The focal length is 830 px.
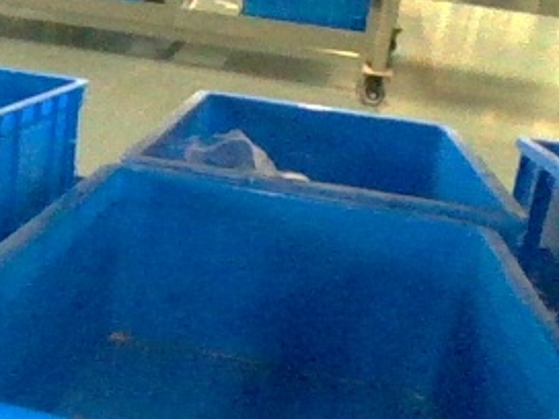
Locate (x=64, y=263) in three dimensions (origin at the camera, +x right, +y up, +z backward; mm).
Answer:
(-149, -38, -564)

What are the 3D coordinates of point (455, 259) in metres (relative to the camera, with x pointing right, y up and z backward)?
(0.138, -0.042, -0.680)

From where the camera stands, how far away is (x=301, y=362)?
714 mm

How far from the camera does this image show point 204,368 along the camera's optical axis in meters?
0.690

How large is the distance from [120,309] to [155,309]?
0.103ft

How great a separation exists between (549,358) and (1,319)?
0.296m

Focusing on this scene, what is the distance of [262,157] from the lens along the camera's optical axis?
0.917 m

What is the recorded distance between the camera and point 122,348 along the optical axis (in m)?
0.703

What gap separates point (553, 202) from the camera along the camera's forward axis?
990 mm

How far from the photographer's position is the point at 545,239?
0.995 m

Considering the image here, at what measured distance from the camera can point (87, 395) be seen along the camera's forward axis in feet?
2.047

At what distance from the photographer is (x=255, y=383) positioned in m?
0.680

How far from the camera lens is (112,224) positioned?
2.243ft

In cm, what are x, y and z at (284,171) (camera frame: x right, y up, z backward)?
(0.5, 5.0, -115.3)
